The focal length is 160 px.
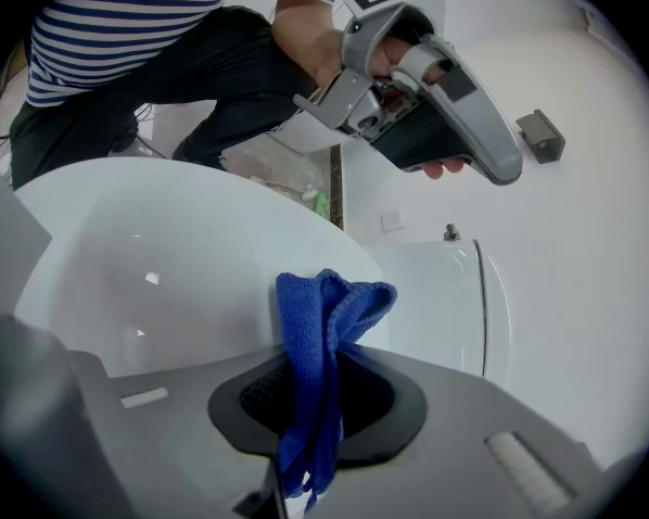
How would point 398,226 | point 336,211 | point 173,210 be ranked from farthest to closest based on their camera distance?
1. point 336,211
2. point 398,226
3. point 173,210

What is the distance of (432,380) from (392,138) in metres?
0.173

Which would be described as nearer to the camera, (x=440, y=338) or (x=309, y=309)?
(x=309, y=309)

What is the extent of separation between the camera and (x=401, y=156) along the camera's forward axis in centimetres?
12.6

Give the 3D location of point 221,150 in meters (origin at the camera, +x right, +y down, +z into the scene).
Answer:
(-0.273, -0.291, 0.343)

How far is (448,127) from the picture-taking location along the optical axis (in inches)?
3.44

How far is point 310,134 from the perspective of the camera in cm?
69.7

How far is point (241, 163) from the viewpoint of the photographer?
0.561 m

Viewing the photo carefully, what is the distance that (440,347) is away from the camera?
230 millimetres

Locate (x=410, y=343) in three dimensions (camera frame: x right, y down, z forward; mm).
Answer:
(153, 149, 254)

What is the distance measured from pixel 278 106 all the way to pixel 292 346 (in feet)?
1.240

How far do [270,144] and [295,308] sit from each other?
0.884 meters

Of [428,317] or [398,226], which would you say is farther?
[398,226]

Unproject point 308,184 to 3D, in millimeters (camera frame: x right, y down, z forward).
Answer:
(-85, -411, 838)

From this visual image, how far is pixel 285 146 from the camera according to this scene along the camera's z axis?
76.4 centimetres

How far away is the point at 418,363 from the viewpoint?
6.5 centimetres

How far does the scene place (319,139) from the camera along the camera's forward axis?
0.732 meters

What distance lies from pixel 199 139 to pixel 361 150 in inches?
34.59

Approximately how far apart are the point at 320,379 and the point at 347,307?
0.148 feet

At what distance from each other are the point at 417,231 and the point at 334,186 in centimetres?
59.1

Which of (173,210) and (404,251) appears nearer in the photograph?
(173,210)

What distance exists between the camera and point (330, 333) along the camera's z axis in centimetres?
9.1

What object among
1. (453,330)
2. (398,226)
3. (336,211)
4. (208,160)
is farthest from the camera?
(336,211)
